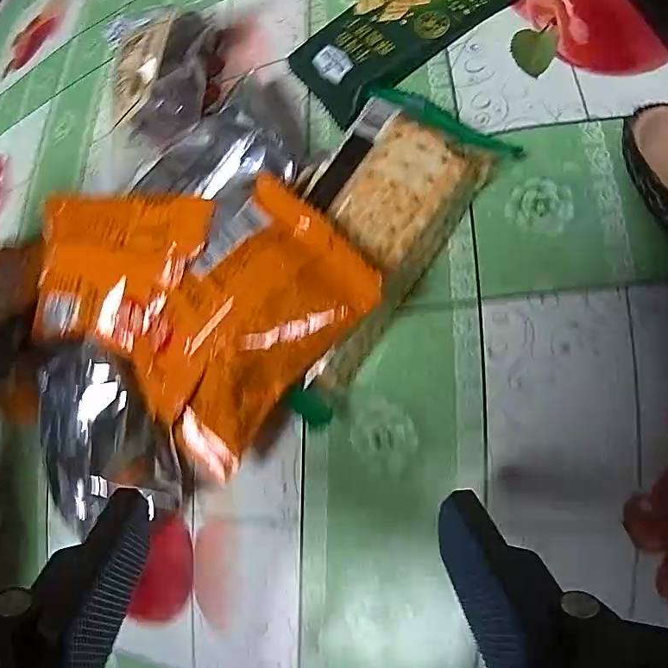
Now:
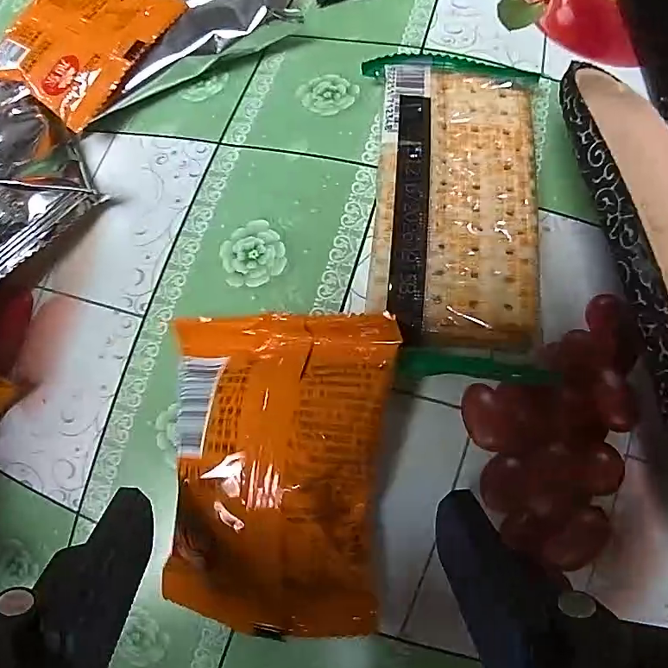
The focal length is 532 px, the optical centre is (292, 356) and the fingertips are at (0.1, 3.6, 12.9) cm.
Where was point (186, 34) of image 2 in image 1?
[225, 221]
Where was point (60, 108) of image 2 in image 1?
[145, 355]
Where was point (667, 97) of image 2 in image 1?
out of view
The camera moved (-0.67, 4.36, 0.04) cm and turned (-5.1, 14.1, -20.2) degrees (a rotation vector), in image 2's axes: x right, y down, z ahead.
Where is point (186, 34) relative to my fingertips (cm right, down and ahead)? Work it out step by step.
In image 1: (225, 221)
Lens distortion: too large to triangulate
Depth ≈ 16.7 cm
Right of the camera ≈ -3.9 cm
Down from the camera ≈ -11.9 cm
From the fingertips = (right, down, depth) - fingertips = (-3.9, -11.9, 16.7) - (0.1, 3.6, 12.9) = (-4.0, -15.5, 3.8) cm
If I closed now, would that point be between the fingertips? no
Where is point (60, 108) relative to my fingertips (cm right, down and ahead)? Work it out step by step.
In image 1: (145, 355)
Lens distortion: too large to triangulate
Depth ≈ 17.1 cm
Right of the camera ≈ -8.7 cm
Down from the camera ≈ -9.4 cm
From the fingertips = (right, down, depth) - fingertips = (-8.7, -9.4, 17.1) - (0.1, 3.6, 12.9) = (-8.8, -13.0, 4.2) cm
If I closed now, would that point be between the fingertips? no
